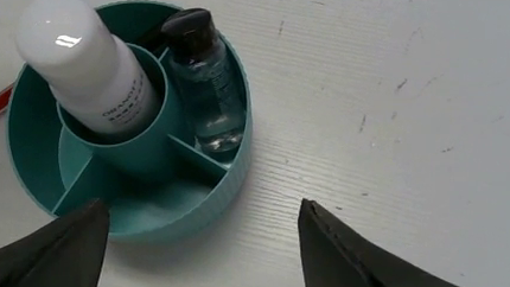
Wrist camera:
Q: Looking down the gripper's axis, how far ahead of the tips is the dark-capped bottle @ (204, 82)?
(A) 26 cm
(B) 13 cm
A: (B)
